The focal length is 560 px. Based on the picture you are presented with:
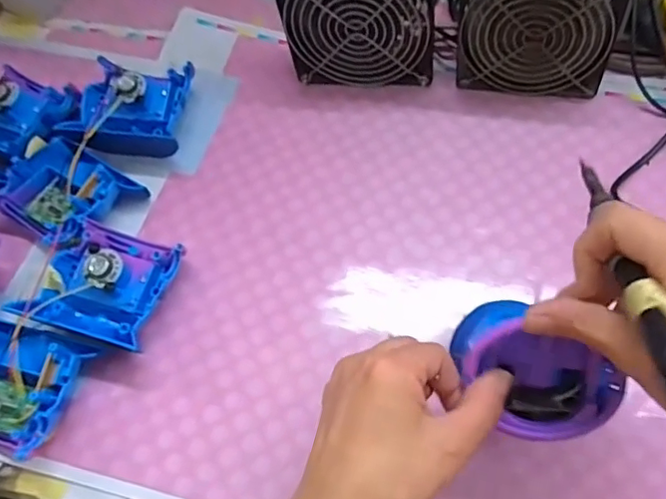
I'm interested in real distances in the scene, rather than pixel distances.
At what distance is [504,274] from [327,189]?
0.155 m

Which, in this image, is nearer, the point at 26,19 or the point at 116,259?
the point at 116,259

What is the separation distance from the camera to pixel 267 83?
20.49 inches

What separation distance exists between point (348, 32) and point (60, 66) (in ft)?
0.878

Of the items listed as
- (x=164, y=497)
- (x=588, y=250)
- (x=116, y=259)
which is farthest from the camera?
(x=116, y=259)

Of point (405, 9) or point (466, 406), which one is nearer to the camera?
point (466, 406)

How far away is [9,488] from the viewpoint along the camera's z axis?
0.380 meters

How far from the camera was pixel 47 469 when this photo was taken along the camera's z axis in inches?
14.52

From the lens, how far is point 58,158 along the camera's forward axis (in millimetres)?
466

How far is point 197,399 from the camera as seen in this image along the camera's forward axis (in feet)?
1.257

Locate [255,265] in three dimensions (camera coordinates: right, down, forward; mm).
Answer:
(-56, 13, 424)

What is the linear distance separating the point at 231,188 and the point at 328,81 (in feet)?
0.431

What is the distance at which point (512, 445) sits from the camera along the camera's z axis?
338 mm

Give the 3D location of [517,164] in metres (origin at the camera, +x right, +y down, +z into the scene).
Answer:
(0.149, -0.068, 0.436)

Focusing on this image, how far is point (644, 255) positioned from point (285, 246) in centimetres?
26.9

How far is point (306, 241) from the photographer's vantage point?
430 millimetres

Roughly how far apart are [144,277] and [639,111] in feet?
1.333

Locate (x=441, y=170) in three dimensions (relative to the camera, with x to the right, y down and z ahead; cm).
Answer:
(8.8, -6.4, 44.5)

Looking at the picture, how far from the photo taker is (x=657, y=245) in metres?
0.214

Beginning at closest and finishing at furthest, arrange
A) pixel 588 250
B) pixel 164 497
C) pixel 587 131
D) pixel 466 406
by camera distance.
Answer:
pixel 588 250 < pixel 466 406 < pixel 164 497 < pixel 587 131

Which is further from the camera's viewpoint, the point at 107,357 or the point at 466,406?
the point at 107,357

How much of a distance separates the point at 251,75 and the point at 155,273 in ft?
0.724

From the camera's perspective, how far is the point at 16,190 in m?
0.457
